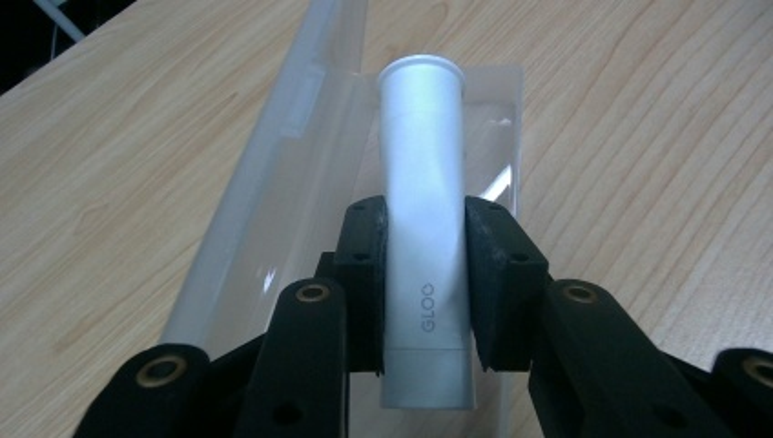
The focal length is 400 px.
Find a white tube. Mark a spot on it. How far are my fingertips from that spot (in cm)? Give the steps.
Where the fingertips would meet: pixel (422, 241), depth: about 11.2 cm
White tube: pixel (423, 227), depth: about 8.8 cm
Forward = object depth - fingertip depth = 8.8 - 11.2 = -2.4 cm
Right of the fingertips: about -0.2 cm
Down from the fingertips: about -0.5 cm
Straight-line distance = sqrt(forward^2 + right^2 + down^2) = sqrt((-2.4)^2 + (-0.2)^2 + (-0.5)^2) = 2.5 cm
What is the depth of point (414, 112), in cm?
9.5
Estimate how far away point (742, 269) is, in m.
0.121
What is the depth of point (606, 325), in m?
0.063
